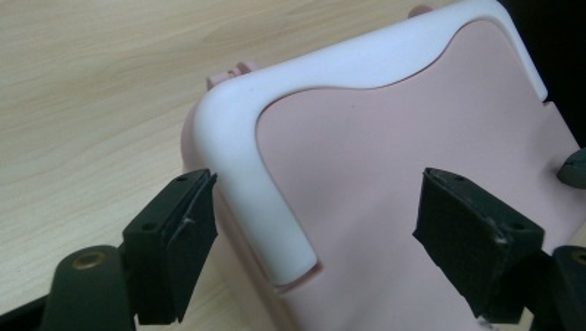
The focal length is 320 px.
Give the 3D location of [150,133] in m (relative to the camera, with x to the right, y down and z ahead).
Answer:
(-0.115, -0.026, 0.255)

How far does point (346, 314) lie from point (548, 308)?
0.070 meters

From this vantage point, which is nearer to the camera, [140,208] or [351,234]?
[351,234]

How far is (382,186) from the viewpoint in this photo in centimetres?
12.9

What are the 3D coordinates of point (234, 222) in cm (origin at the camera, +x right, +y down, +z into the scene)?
(-2.2, 2.2, 12.0)

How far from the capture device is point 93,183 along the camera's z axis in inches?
9.09

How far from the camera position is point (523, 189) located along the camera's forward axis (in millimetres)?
175

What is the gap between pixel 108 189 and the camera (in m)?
0.234

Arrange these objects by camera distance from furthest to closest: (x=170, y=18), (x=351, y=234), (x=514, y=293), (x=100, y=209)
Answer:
(x=170, y=18) → (x=100, y=209) → (x=351, y=234) → (x=514, y=293)

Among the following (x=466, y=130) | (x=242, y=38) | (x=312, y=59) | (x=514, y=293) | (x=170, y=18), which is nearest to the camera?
(x=514, y=293)

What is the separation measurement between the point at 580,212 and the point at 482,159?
0.072 metres

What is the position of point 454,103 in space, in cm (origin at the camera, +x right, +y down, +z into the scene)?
(8.4, -3.2, 16.9)

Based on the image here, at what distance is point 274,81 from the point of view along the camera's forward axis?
0.131 m

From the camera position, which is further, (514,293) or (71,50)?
(71,50)

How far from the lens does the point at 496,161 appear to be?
6.80 inches

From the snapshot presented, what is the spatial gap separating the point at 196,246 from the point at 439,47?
0.159 metres

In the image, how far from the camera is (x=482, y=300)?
7.4 cm

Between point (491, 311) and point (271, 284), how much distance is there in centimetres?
7.1

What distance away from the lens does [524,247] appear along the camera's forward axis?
0.068 metres

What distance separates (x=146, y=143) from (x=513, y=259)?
249 millimetres

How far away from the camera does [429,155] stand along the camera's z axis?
153mm

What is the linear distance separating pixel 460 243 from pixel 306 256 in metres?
0.055

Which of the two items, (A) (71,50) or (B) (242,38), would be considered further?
(B) (242,38)
